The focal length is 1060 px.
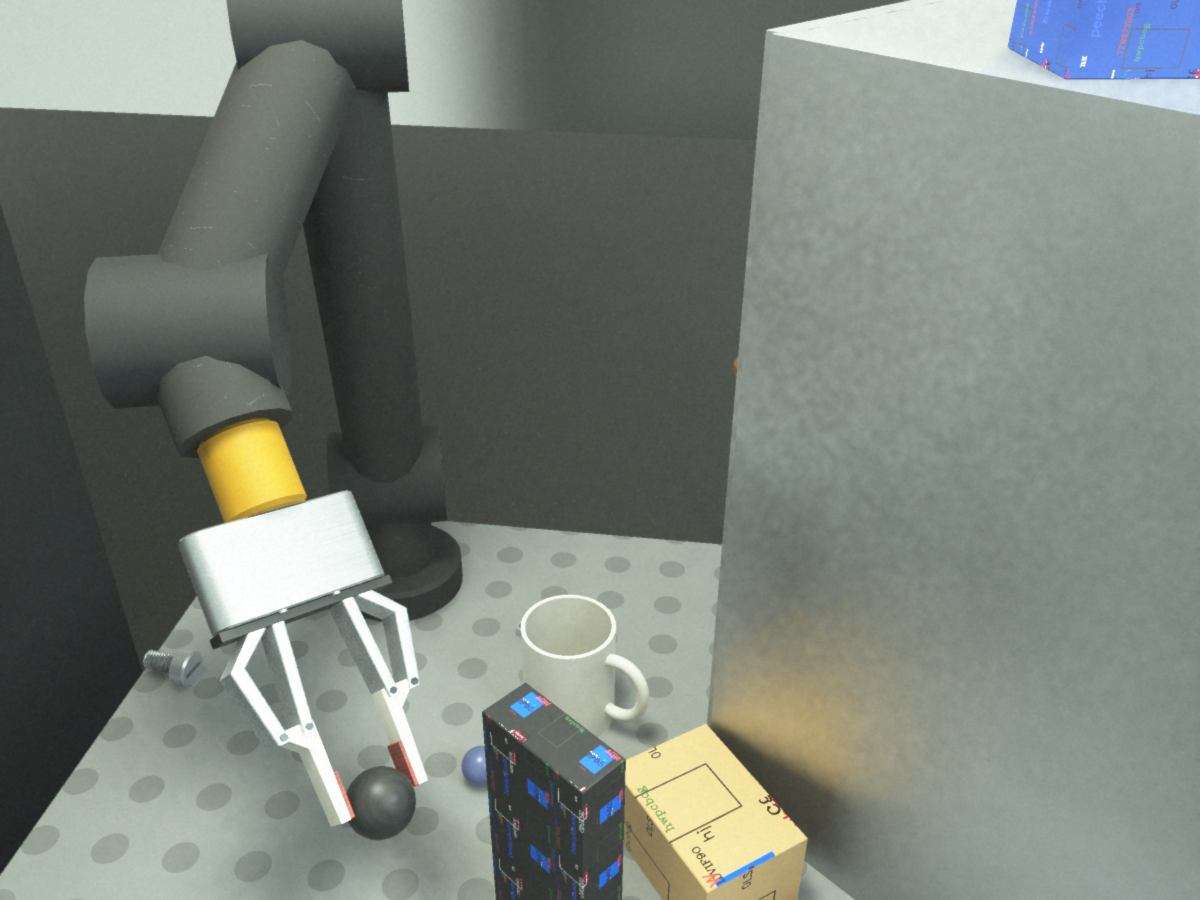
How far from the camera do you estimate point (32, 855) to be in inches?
30.15

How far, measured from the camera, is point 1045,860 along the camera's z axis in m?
0.598

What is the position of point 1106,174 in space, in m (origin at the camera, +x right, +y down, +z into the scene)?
(0.209, -0.114, 0.437)

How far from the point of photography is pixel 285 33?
610 millimetres

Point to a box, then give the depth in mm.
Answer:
(708, 825), 711 mm

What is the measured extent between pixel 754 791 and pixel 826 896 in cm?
9.2

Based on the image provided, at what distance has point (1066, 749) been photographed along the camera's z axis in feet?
1.833

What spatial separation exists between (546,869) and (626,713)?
20.2 centimetres

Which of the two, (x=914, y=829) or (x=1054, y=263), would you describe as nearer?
(x=1054, y=263)

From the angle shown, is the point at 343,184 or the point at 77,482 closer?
the point at 343,184

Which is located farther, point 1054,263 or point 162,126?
point 162,126

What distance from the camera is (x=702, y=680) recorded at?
3.019ft

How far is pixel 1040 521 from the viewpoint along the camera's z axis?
0.520 meters

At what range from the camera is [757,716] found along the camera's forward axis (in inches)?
29.31

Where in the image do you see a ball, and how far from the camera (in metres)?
(475, 766), 0.805 metres

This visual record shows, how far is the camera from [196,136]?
5.002m

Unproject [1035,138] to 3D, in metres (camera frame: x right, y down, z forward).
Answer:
(0.186, -0.133, 0.453)

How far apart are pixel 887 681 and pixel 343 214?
1.523 feet

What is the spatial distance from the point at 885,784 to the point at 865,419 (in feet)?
0.825
